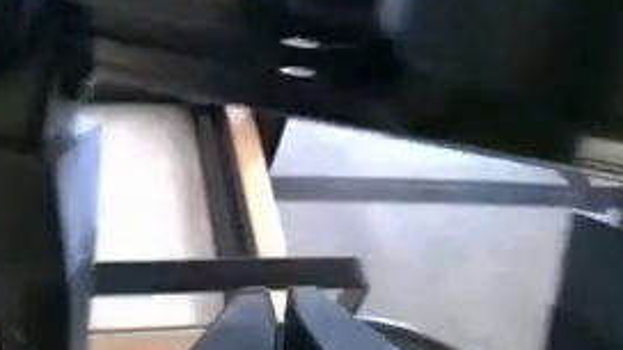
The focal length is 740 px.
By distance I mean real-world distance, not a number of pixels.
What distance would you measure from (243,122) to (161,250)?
0.382 feet

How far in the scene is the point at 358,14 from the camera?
9.8cm

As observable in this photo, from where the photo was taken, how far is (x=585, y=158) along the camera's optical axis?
11.9 cm

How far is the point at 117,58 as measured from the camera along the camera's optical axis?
10.3 centimetres

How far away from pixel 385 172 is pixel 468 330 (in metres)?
0.403

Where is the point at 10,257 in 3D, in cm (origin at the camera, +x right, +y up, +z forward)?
(-4.1, -1.1, 9.7)

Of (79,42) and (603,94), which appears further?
(79,42)

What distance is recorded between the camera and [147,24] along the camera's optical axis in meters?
0.096

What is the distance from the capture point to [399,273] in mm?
1466

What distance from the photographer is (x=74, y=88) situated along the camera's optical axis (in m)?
0.102

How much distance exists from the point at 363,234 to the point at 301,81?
4.654 ft

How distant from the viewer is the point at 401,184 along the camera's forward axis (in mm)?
1651

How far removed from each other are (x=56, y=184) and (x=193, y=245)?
1.114 ft

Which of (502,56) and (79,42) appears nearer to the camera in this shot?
(502,56)

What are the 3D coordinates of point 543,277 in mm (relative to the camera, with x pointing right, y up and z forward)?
(463, -210, 1562)

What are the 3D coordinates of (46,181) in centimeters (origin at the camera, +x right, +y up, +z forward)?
(-3.3, -0.1, 9.0)

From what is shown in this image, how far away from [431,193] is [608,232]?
1527mm

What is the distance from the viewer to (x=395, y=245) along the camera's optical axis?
1.518 m

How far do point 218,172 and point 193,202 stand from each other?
0.086ft

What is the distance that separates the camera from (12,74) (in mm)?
86
